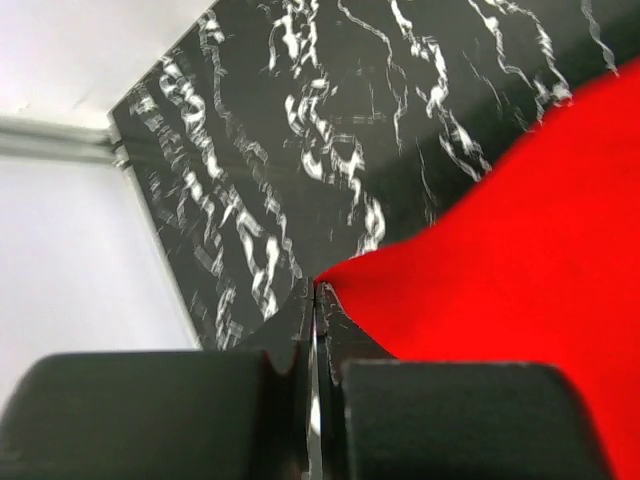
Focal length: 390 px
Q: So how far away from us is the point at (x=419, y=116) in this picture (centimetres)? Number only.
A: 29.9
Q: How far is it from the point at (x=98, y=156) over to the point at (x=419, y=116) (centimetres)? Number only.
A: 40.2
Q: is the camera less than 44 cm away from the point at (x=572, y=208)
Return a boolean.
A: True
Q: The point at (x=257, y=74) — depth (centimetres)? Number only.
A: 36.3
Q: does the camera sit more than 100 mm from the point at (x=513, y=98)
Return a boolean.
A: True
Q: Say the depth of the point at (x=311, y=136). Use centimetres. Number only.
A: 34.3
